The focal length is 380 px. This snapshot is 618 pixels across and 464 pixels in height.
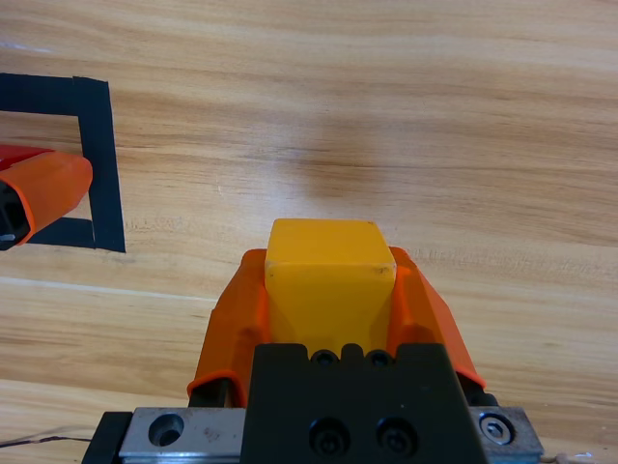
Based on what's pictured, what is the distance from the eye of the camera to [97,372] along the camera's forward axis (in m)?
0.283

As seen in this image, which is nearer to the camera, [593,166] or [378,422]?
[378,422]

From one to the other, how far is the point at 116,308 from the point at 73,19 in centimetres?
17.5

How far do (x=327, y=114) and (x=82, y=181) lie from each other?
14.3 cm

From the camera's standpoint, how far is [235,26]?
7.51 inches

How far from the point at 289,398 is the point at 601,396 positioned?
0.296 m

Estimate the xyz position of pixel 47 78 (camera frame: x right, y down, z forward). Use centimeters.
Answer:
(-14.4, -8.9, 20.6)

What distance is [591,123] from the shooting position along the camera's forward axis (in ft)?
0.647

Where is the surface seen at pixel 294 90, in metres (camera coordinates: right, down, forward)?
(-0.007, -0.079, 0.201)

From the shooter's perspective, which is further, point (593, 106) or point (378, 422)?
point (593, 106)

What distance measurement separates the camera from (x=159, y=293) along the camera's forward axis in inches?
9.98

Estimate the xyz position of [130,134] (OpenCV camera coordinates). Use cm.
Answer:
(-10.2, -6.0, 21.5)

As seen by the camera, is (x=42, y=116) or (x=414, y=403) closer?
(x=414, y=403)

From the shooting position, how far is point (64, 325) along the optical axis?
0.269 meters

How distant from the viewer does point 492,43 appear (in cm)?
18.6

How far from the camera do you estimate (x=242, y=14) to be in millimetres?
188

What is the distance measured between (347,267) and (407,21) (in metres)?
0.141

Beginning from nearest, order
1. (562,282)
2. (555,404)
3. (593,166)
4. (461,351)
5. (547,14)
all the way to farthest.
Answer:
(461,351) → (547,14) → (593,166) → (562,282) → (555,404)

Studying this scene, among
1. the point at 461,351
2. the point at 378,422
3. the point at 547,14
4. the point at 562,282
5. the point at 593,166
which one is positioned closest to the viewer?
the point at 378,422

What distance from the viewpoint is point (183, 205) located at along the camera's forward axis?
0.229m

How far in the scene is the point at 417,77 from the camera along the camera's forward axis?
0.638 feet

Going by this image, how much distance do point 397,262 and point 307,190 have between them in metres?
0.104

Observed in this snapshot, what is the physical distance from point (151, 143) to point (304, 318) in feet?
0.502
